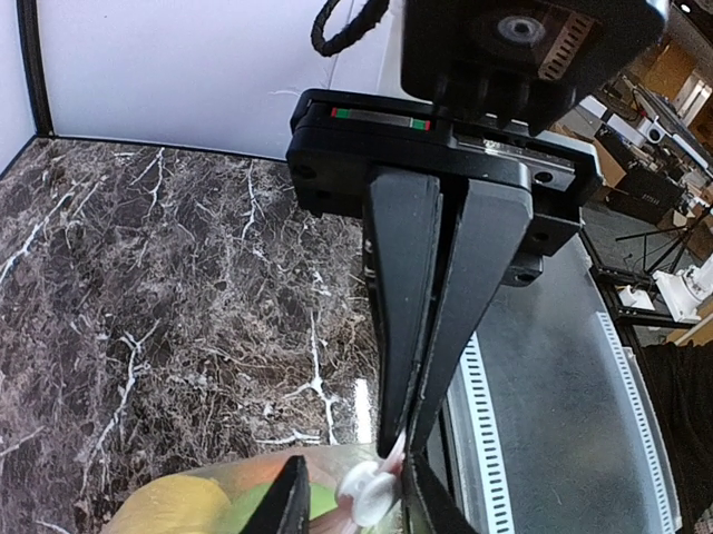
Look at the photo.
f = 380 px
Check if the spot at (465, 191) is closer to camera than the spot at (257, 26).

Yes

Check if the spot at (364, 150) is closer to camera than the spot at (238, 144).

Yes

Check if the spot at (628, 253) is closer to camera than the spot at (562, 497).

No

Find the depth of the spot at (439, 434). A rough figure will do. Use a full sentence.

The spot at (439, 434) appears at a camera distance of 43 centimeters.

How far is the spot at (257, 26) located from the spot at (439, 434)? A rough figure will do. Use a full sentence.

The direct distance between the spot at (257, 26) and the spot at (439, 434) works out to 67 centimeters.

